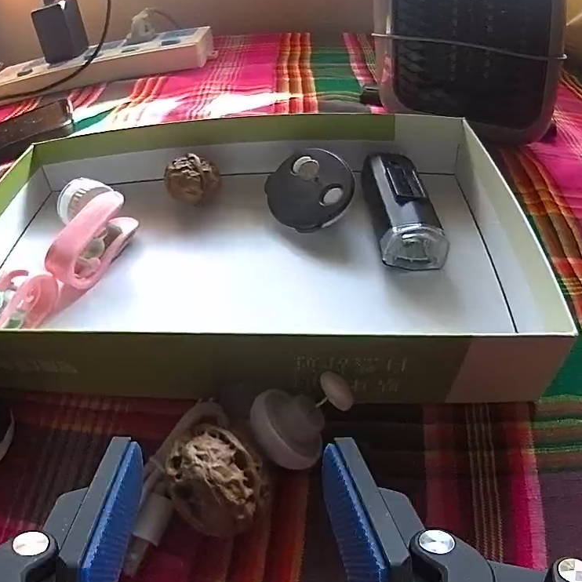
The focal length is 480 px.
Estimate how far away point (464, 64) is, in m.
0.22
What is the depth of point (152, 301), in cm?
19.7
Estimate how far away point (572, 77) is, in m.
0.36
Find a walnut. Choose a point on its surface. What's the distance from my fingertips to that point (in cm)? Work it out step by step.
Where the fingertips would meet: at (231, 461), depth ≈ 12.9 cm
Walnut: at (194, 179), depth ≈ 22.1 cm
Ahead = object depth - fingertip depth = 22.1 - 12.9 = 9.2 cm
Right of the fingertips ≈ -1.7 cm
Down from the fingertips ≈ -10.7 cm
Distance = sqrt(ahead^2 + right^2 + down^2) = sqrt(9.2^2 + (-1.7)^2 + (-10.7)^2) = 14.2 cm
